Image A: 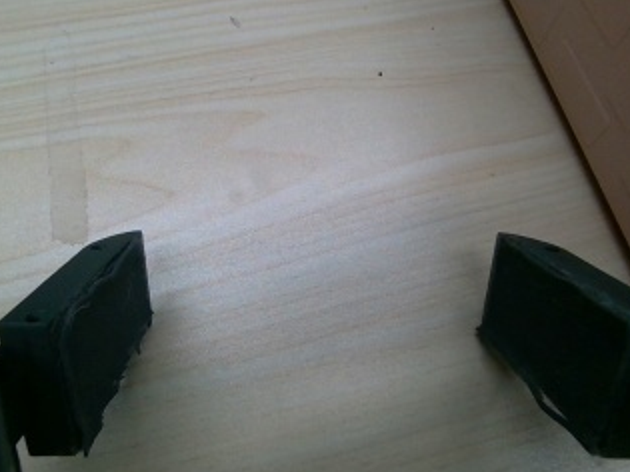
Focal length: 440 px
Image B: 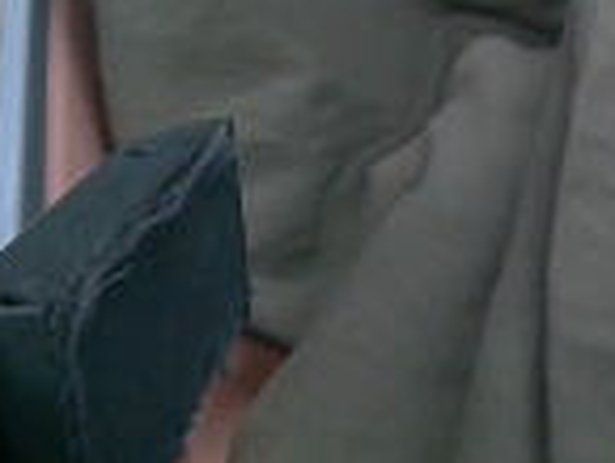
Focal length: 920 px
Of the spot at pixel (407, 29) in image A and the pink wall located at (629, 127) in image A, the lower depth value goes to the pink wall located at (629, 127) in image A.
